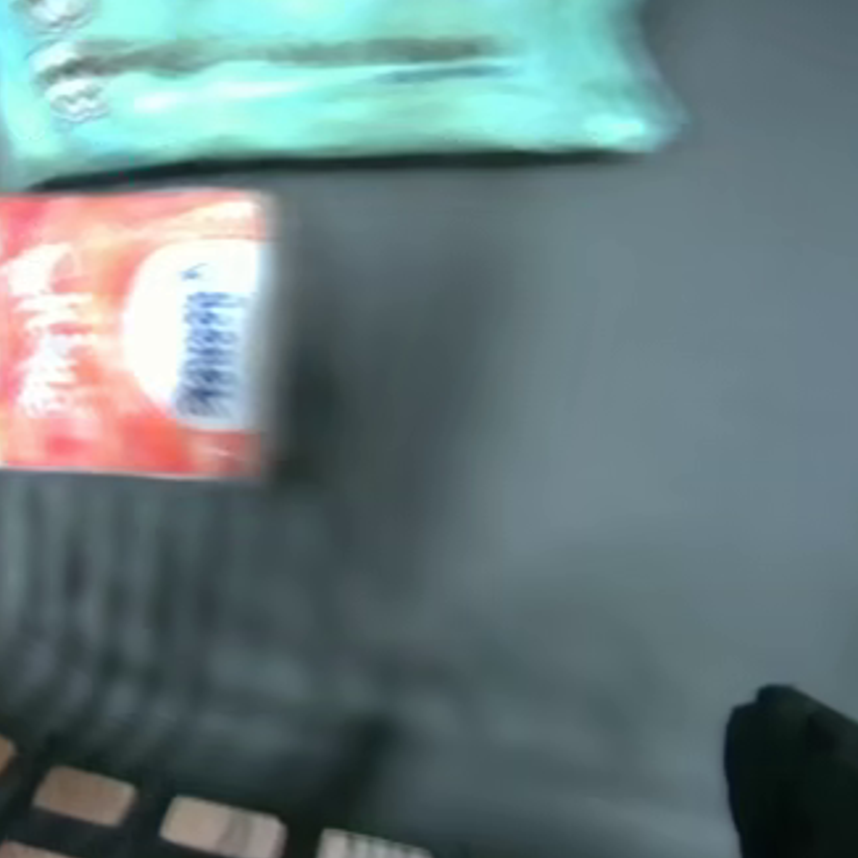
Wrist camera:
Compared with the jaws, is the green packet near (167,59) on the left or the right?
left
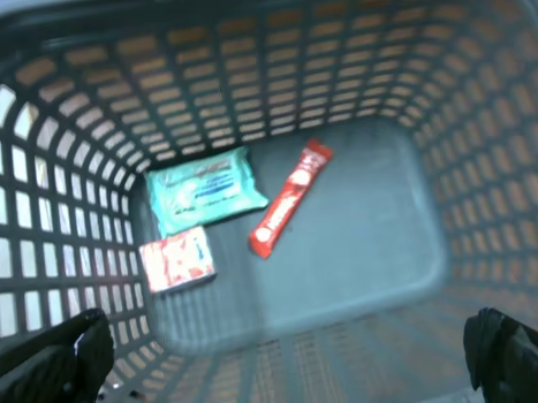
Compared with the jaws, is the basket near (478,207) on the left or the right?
right
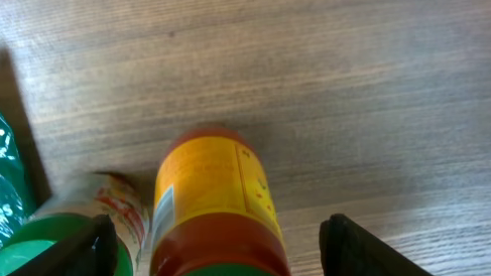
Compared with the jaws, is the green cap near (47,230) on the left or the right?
left
